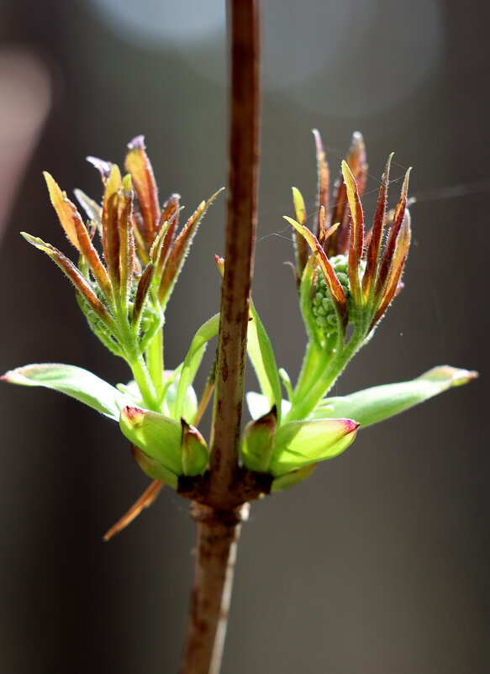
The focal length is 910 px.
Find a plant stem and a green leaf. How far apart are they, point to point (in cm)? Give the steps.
Plant stem: at (325, 379), depth ≈ 12.6 cm
Green leaf: at (394, 397), depth ≈ 12.9 cm
Gap across the image ≈ 1.0 cm
Depth gap = 12.9 - 12.6 = 0.3 cm
Straight-line distance = √(gap across the image² + depth gap²) = √(1.0² + 0.3²) = 1.0 cm
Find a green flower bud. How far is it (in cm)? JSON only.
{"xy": [326, 298], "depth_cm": 12.5}
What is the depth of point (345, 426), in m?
0.117
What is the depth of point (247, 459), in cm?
12.0
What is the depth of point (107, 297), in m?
0.123
